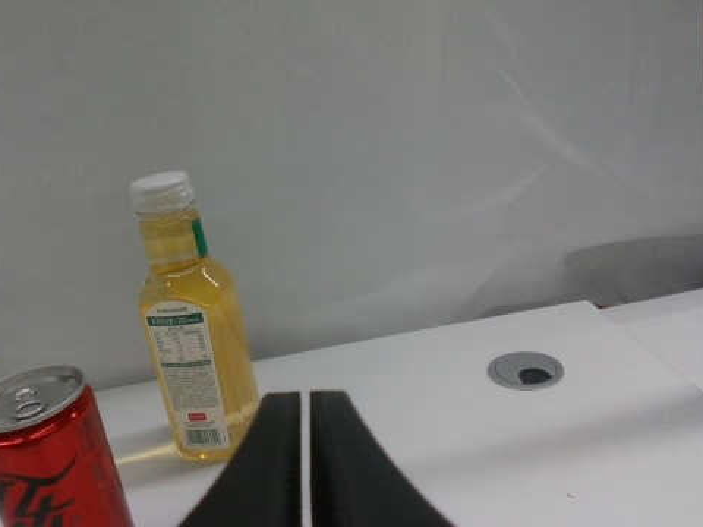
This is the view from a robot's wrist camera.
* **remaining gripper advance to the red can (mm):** 159
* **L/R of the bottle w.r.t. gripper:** left
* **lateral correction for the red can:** left
